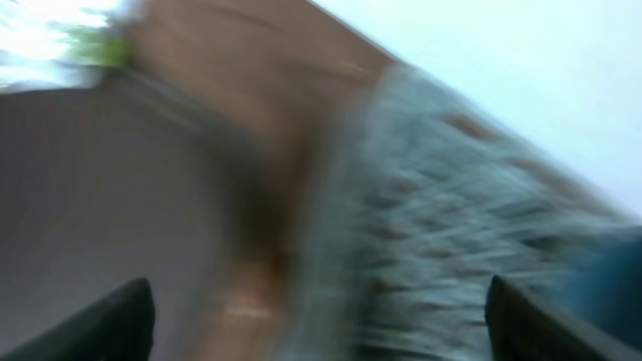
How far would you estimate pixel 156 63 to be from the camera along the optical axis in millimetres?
320

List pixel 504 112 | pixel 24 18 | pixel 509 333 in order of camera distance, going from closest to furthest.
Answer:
pixel 509 333
pixel 24 18
pixel 504 112

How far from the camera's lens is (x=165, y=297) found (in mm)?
274

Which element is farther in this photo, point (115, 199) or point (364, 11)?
point (364, 11)

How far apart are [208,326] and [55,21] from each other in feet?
0.871

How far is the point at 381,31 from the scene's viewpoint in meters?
0.420

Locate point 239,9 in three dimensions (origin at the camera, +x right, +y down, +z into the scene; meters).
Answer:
(-0.086, -0.180, 0.384)

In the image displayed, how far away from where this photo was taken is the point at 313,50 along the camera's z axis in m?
0.424

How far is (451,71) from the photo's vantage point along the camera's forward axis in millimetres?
448

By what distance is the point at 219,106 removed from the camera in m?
0.341

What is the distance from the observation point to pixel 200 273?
292 millimetres

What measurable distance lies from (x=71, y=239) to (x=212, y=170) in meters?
0.113

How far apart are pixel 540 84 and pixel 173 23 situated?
0.413 m

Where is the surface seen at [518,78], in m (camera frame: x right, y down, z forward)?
(0.236, -0.122, 0.435)

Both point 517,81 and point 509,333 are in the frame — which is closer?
point 509,333

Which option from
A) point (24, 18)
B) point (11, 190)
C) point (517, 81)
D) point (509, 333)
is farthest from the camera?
point (517, 81)

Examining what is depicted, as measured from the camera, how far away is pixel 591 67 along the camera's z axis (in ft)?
1.317

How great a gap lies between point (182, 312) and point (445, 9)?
1.234 ft

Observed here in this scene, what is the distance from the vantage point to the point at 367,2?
1.288 ft

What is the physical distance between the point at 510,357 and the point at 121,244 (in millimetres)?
260

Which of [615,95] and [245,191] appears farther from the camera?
[615,95]

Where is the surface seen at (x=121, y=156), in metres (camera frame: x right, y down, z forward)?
(-0.153, -0.018, 0.283)

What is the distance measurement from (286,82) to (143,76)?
140mm
